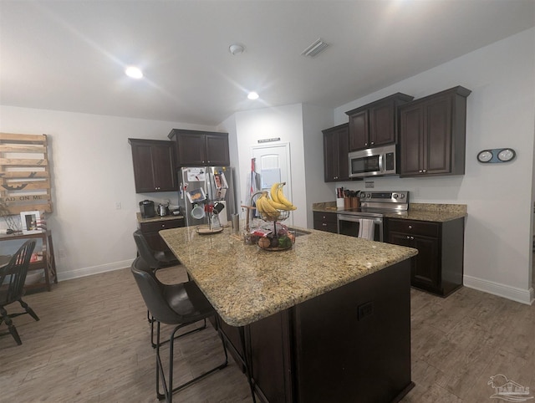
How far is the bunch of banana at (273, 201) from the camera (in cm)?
139.6
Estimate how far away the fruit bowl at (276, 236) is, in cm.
141.9
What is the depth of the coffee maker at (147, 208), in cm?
396.7
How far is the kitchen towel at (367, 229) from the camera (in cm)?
293.9
